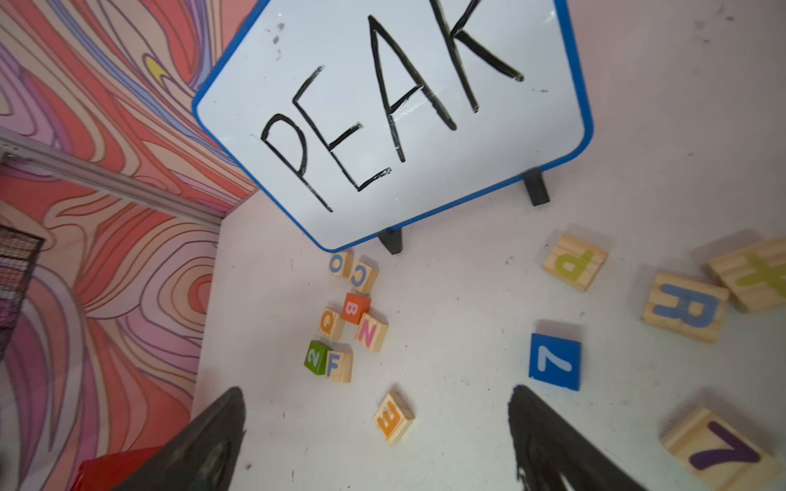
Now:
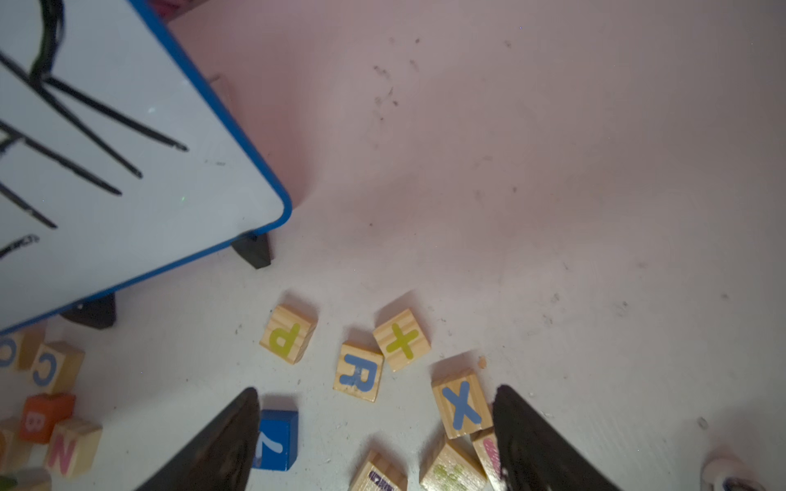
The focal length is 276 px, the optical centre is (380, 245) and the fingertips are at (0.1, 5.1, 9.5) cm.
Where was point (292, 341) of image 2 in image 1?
[583, 266]
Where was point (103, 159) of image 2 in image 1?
[459, 97]
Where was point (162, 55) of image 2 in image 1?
out of view
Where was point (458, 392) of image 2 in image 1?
out of view
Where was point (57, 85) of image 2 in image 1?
[461, 37]
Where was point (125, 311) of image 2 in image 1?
[408, 243]
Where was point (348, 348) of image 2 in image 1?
[667, 278]
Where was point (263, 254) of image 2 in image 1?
[545, 190]
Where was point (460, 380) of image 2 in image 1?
out of view
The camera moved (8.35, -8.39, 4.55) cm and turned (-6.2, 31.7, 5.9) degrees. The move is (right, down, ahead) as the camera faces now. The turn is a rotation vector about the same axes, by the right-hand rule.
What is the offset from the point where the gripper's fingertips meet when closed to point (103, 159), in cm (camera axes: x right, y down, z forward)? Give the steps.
Same point in image 1: (459, 97)
Lens distortion: small
Corrected for the turn = (459, 97) rotated by (6.2, -31.7, -5.9) degrees = (283, 53)
Disparity in x = 283 - 103 = 180 px
Pixels from centre = 283 - 380 = -97 px
Depth = (focal length * move right - pixels from centre * move ahead) / disparity = (276 * 8.35 - (-97) * 4.55) / 180 = (2304.6 - (-441.35)) / 180 = 2745.95 / 180 = 15.3 cm
Right of the camera: about -15.4 cm
Down from the camera: about -4.4 cm
From the fingertips = (right, down, depth) - fingertips = (-15.4, -4.4, 15.3) - (0.1, 5.1, 9.5) = (-15.5, -9.5, 5.8) cm
Between the fingers? no
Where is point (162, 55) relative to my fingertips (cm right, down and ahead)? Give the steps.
Same point in image 1: out of view, so can't triangulate
Depth by eye: about 12.2 cm
Right of the camera: about -9.7 cm
Down from the camera: about -7.9 cm
From the fingertips = (right, down, depth) - fingertips = (-9.7, -7.9, 12.2) - (0.1, 5.1, 9.5) = (-9.8, -13.0, 2.7) cm
Between the fingers? no
